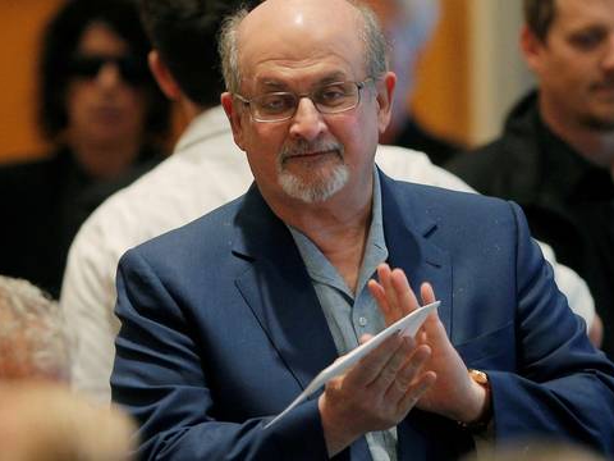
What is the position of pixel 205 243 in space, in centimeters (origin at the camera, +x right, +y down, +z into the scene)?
(-19, 3, 662)

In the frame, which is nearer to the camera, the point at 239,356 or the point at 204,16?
the point at 239,356

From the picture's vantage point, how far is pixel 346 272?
6593mm

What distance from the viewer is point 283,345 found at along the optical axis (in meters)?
6.39

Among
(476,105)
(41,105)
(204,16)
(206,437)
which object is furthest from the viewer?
(476,105)

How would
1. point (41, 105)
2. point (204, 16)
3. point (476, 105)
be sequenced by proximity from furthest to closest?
point (476, 105) > point (41, 105) > point (204, 16)

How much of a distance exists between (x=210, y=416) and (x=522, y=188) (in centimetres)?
314

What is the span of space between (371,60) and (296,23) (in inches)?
7.2

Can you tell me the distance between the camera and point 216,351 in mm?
6367

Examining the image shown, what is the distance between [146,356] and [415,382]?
64 centimetres

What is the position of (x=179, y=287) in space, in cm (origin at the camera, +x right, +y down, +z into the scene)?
(-23, 10, 647)

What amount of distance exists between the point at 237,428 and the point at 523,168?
3.46 metres

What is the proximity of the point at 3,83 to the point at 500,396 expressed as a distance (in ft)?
31.4

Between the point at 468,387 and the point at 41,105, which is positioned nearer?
the point at 468,387

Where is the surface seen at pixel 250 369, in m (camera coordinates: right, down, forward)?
(-0.10, 0.25, 6.33)

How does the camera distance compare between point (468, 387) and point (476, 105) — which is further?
point (476, 105)

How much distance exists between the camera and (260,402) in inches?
249

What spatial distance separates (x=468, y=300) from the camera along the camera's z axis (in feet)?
21.4

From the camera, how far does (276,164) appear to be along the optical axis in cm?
654

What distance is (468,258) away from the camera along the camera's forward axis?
21.8 ft

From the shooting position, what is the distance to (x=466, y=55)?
15.3m

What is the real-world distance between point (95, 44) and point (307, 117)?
17.0 ft

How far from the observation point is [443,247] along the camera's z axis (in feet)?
21.9
